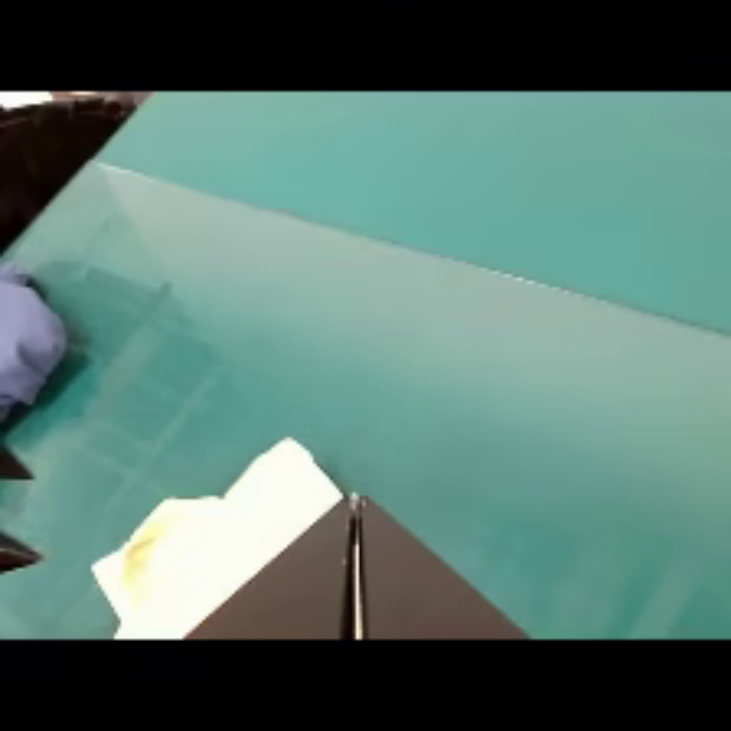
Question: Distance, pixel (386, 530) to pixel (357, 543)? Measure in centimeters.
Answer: It's about 0.7 centimetres.

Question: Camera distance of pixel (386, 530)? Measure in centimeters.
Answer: Somewhere near 14.7 centimetres.

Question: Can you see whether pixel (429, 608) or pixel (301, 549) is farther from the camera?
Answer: Pixel (301, 549) is further away.

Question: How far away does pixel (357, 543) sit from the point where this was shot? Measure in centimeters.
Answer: 14.4 centimetres from the camera.

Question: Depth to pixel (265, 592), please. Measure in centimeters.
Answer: Somewhere near 11.8 centimetres.

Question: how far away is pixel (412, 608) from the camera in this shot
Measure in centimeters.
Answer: 11.1 centimetres or so.

